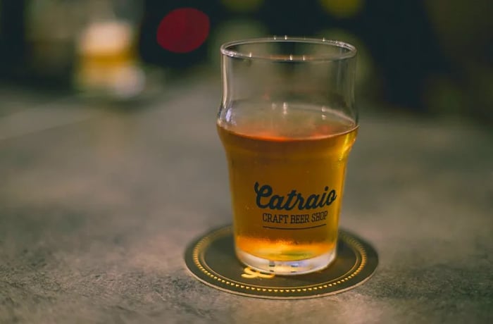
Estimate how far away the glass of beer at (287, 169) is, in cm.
40.3
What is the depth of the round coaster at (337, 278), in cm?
40.4
